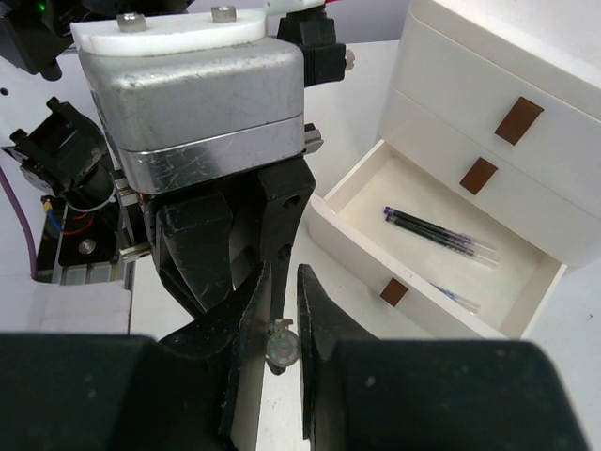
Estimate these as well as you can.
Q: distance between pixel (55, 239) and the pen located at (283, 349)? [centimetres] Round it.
approx. 44 centimetres

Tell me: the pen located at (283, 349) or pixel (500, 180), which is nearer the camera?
the pen located at (283, 349)

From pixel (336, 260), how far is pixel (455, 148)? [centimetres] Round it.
approx. 18 centimetres

